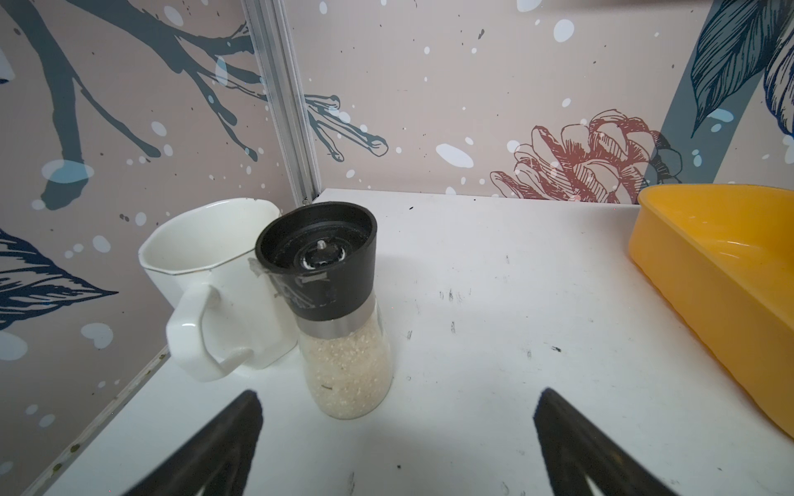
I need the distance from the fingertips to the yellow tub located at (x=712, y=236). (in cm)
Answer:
35.0
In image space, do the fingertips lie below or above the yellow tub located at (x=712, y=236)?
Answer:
below
